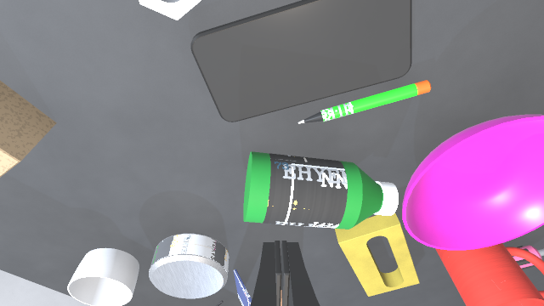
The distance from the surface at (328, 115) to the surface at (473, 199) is 197 mm.
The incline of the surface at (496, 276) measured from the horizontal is 90 degrees.
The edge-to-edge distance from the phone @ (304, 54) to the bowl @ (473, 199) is 64 mm.
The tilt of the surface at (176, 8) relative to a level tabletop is 0 degrees.
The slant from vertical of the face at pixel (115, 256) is 6 degrees.
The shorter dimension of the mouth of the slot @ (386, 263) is 24 mm.
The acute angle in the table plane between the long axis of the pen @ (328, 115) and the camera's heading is 76 degrees.
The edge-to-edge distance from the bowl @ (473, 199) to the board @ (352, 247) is 15 mm.
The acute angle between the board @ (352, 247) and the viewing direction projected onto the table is 22 degrees.
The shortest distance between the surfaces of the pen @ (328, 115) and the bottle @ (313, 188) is 28 mm.
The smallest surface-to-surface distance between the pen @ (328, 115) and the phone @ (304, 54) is 10 mm.
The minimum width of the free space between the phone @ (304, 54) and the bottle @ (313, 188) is 28 mm.
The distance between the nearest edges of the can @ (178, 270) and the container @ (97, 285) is 24 mm.
